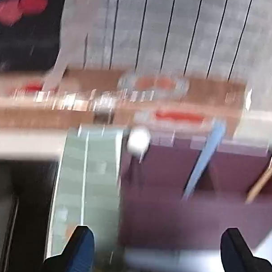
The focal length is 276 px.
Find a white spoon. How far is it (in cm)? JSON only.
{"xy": [139, 140], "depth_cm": 27.5}
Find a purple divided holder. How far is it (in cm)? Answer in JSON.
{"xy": [199, 202], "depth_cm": 24.7}
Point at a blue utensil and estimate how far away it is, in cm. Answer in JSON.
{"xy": [204, 162], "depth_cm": 29.9}
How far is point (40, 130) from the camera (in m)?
0.445
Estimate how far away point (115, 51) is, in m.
0.397
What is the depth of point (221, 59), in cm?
43.0
